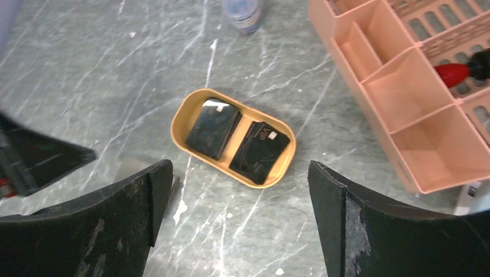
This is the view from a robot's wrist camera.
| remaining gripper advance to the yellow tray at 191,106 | 0.217 meters |
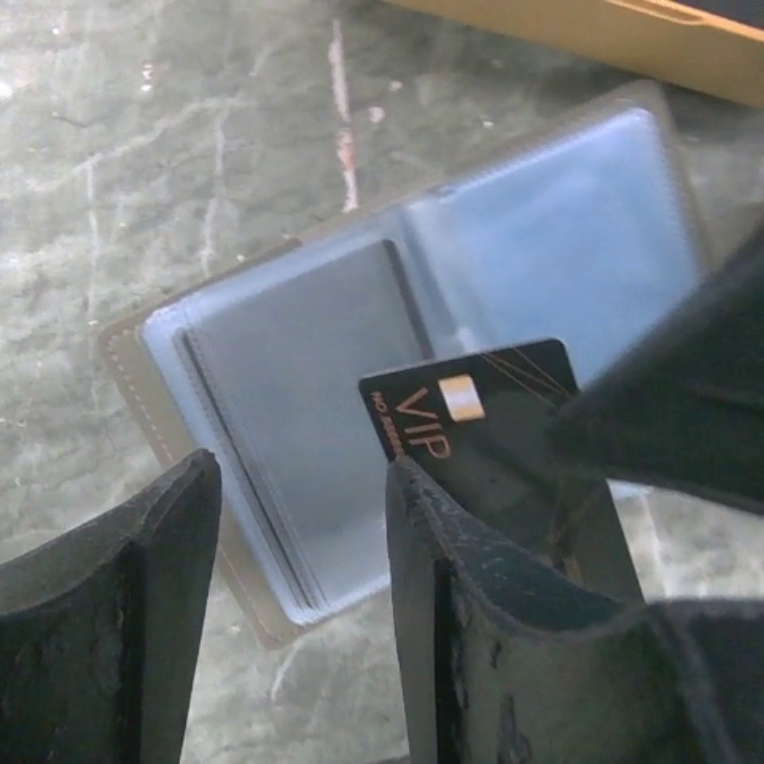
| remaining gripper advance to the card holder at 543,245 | 0.063 meters |
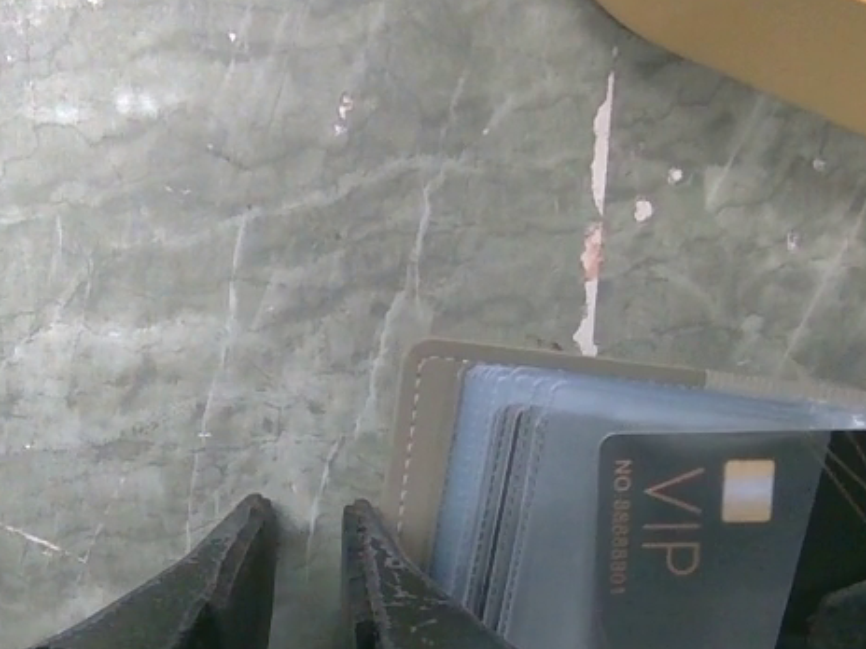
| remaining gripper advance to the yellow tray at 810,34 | 0.040 meters |
